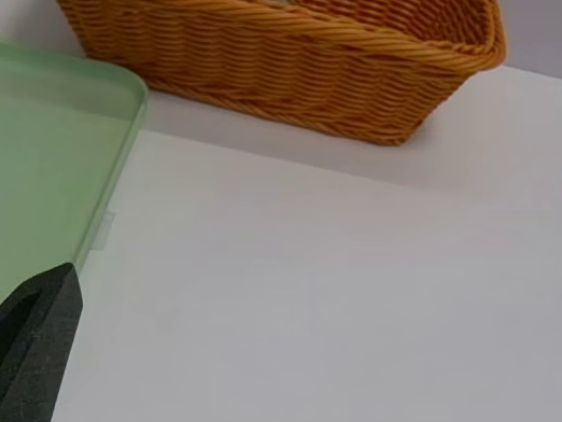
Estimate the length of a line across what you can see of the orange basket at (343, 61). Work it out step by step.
Physical span ≈ 26.2 cm
Edges: (75, 33), (503, 33)
Apparent span = 503 − 75 = 428 px
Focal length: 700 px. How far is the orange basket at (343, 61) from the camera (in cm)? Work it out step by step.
Depth = focal length × physical span ÷ apparent span = 700 × 26.2 ÷ 428 = 42.9 cm
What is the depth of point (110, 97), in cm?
44.2
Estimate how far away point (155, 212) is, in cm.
38.3
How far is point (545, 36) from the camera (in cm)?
57.5
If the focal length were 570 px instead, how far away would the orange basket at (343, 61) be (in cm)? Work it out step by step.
Depth = focal length × physical span ÷ apparent span = 570 × 26.2 ÷ 428 = 34.9 cm
